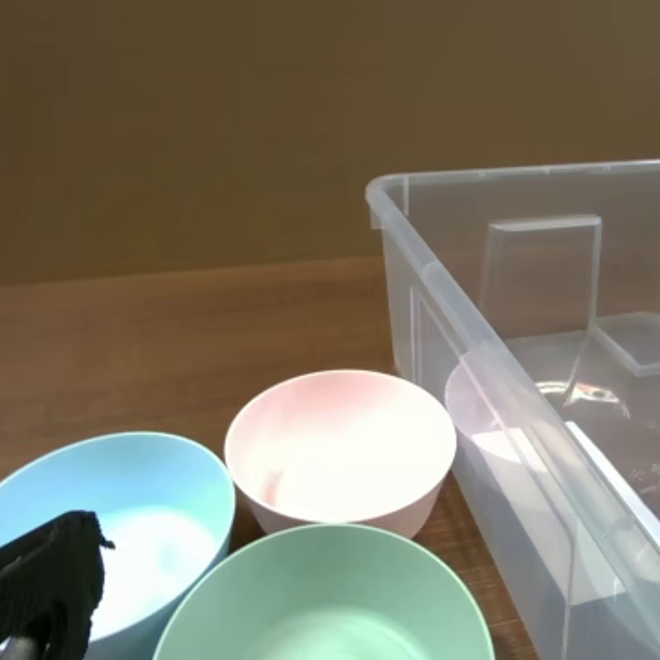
The light blue bowl near 143,477 — how far ahead of the fingertips along the approach axis?
About 6.9 inches.
What would it take, sideways and vertically, for the arm to point at the container near 330,593?
1.0 inches to the left / 5.7 inches down.
In this wrist-cam shot, is the pale pink cup near 340,448 on the left or the right side of the fingers?
Left.
Compute the distance along the gripper's forward axis from the finger tips to the pale pink cup near 340,448.
About 8.6 inches.
Forward gap along the approach axis between gripper tips and the container near 330,593?
About 4.4 inches.
Is the light blue bowl near 143,477 positioned to the left or right of the gripper in this frame?
Left.
